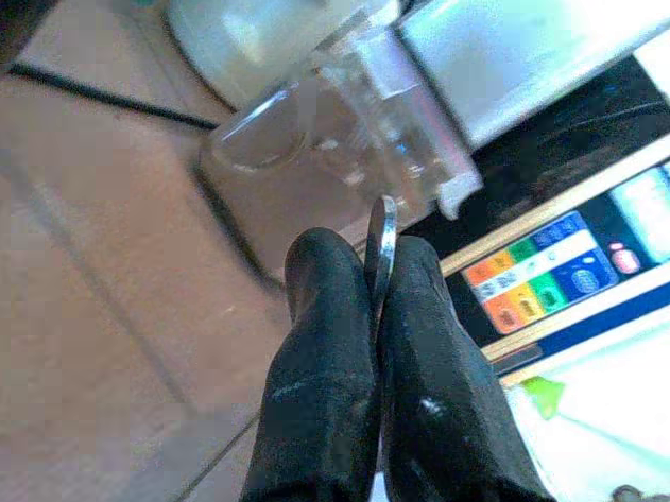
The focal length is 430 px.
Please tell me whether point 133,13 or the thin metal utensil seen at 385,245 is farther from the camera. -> point 133,13
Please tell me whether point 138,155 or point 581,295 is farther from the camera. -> point 581,295
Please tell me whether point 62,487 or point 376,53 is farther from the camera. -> point 376,53
